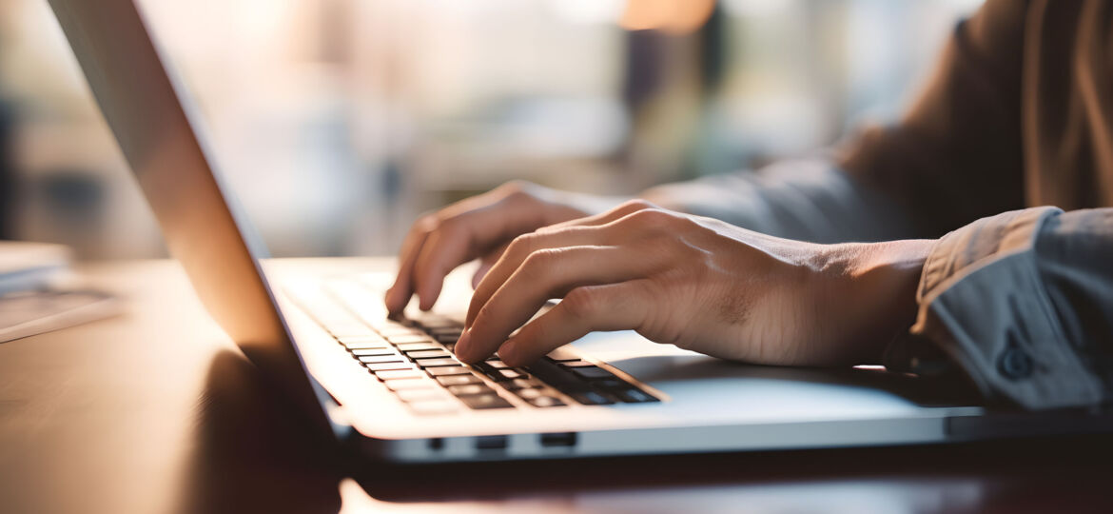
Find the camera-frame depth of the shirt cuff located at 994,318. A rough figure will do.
18 in.

